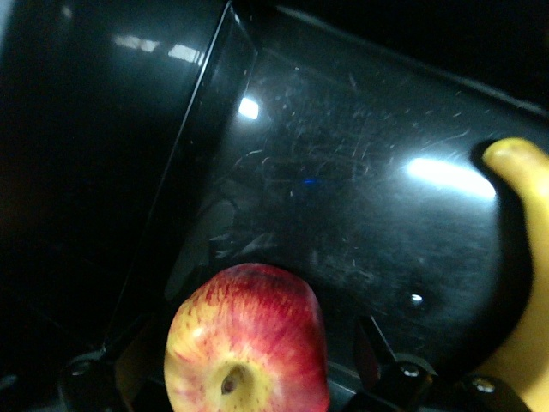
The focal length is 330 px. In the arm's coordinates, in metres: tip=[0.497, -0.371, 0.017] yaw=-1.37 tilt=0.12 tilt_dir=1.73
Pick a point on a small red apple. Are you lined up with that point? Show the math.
Small red apple: pixel (246, 341)
Going straight down, the gripper lands at: (256, 335)
Offset right in the picture ≈ 0.006 m (as if seen from straight overhead; perspective puts the point's pixel left of the landing spot)
Offset up in the picture ≈ 0.019 m
Picture right, in the arm's axes = (cos(yaw), sin(yaw)) = (cos(-1.37), sin(-1.37)) = (0.199, -0.980)
Picture up, in the arm's axes = (-sin(yaw), cos(yaw)) = (0.980, 0.199)
Move = offset right · picture right + offset up · picture up = 0.006 · (0.199, -0.980) + 0.019 · (0.980, 0.199) = (0.020, -0.002) m
New position = tip + move = (0.497, -0.371) + (0.020, -0.002) = (0.517, -0.373) m
Length of the move = √(0.020² + (-0.002)²) = 0.02010 m
Lined up (within 0.02 m)? 0.02010 ≥ 0.02, so no
